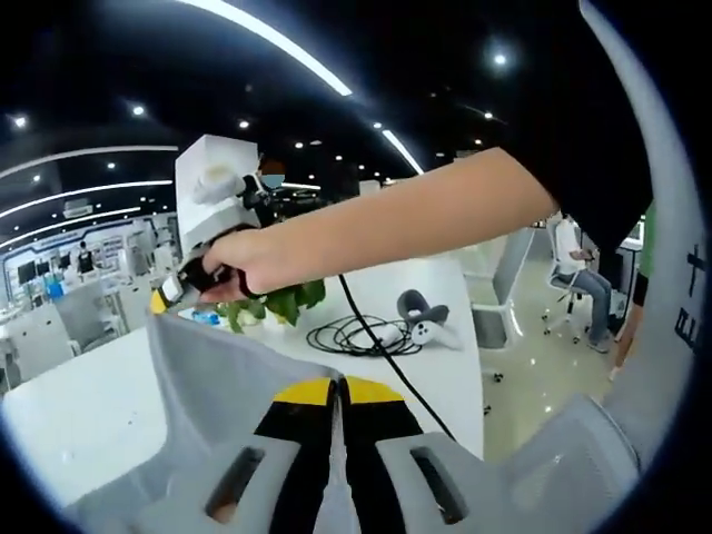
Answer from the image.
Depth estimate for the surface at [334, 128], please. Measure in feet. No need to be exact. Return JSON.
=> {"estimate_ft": 12}
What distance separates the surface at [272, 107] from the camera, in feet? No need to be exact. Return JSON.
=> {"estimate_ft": 9}
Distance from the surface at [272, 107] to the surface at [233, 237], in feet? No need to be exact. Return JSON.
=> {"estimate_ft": 12}
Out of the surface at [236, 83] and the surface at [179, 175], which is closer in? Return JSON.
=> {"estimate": "surface at [236, 83]"}
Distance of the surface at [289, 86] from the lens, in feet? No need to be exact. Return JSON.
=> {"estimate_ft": 8}
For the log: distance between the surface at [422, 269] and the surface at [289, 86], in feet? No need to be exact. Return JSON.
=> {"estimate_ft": 9}
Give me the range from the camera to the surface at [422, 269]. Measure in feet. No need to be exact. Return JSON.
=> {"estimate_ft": 4}
